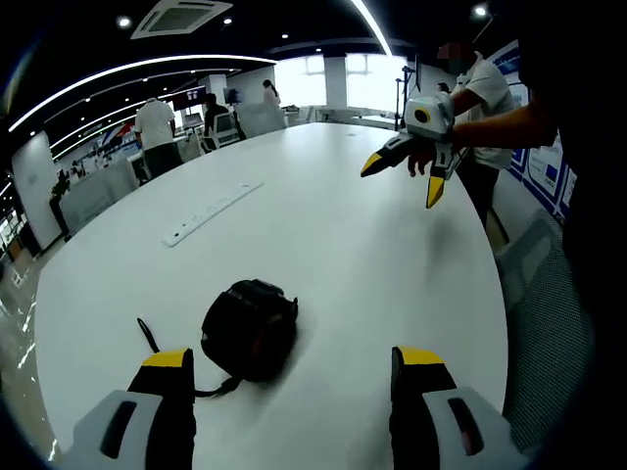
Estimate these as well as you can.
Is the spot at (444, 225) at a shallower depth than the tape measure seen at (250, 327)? No.
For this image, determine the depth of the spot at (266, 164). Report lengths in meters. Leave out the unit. 0.670
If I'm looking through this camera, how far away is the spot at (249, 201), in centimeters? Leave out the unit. 45.8
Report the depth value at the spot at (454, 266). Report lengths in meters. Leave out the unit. 0.269
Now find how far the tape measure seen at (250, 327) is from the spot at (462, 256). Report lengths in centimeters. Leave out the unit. 35.6
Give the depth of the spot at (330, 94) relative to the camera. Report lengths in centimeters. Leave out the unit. 450.3
